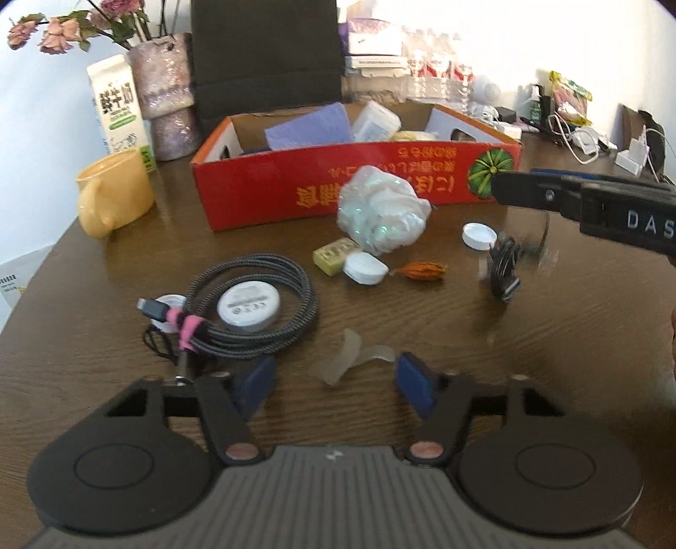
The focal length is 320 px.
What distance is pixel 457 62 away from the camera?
0.54 m

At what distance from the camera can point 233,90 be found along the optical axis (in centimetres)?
45.4

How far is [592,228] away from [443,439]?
9.6 centimetres

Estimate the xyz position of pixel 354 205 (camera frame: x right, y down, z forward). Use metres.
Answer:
(0.013, -0.055, 0.221)

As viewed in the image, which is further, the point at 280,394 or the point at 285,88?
the point at 285,88

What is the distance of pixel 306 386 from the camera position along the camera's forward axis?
0.16 meters

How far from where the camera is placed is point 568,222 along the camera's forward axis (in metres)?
0.29

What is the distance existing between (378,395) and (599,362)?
0.16m

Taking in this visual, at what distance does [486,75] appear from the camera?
1.846 feet

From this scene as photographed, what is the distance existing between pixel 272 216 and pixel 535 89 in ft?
2.65

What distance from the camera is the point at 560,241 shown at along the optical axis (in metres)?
0.26

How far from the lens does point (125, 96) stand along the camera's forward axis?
0.37 meters

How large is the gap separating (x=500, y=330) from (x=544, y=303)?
0.05 m

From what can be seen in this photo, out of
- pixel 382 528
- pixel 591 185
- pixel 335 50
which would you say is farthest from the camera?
pixel 335 50

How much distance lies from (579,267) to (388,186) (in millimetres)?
195

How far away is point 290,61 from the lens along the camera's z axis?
44.0 cm

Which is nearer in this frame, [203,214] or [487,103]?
[203,214]

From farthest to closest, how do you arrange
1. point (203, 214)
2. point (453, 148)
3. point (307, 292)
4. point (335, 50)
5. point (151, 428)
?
point (335, 50) > point (203, 214) > point (453, 148) > point (307, 292) > point (151, 428)

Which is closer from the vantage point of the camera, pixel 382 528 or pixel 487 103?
pixel 382 528

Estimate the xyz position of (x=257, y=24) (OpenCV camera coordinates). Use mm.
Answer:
(-131, -432, 386)

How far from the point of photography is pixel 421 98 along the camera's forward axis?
54.7 centimetres

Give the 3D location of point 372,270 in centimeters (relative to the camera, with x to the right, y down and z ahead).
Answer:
(2.5, -0.7, 21.3)

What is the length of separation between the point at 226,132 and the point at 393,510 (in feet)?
1.42
